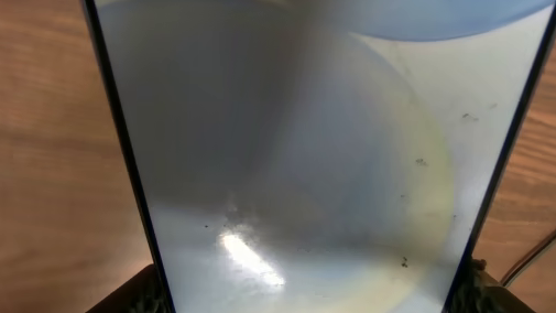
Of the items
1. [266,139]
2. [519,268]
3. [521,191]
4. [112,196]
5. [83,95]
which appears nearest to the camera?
[266,139]

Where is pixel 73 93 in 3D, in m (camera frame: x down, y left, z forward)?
(-0.039, 0.126, 0.226)

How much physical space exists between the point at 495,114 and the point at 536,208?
0.288m

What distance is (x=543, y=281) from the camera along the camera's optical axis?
31.9 centimetres

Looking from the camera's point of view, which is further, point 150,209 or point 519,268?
point 519,268

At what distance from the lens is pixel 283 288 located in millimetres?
89

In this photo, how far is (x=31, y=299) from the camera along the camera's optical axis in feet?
0.919

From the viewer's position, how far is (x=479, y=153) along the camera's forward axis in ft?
0.228

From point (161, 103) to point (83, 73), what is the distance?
0.188 meters

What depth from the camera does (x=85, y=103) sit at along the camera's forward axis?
22.9 centimetres

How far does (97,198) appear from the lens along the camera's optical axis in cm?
25.3

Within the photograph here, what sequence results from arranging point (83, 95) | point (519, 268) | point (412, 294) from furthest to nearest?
1. point (519, 268)
2. point (83, 95)
3. point (412, 294)

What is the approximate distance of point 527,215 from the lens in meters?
0.289

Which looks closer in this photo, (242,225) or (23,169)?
(242,225)

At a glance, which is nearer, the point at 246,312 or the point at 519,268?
the point at 246,312

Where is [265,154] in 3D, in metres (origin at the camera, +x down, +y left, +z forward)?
(0.000, 0.002, 0.071)

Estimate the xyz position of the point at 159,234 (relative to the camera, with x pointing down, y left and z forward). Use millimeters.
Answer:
(17, 27, 81)

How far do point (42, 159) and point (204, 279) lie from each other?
0.206 metres

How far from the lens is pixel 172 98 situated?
0.215ft

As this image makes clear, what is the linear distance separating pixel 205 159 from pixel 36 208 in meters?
0.239

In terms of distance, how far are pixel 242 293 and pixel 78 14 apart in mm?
197

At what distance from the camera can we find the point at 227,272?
87mm
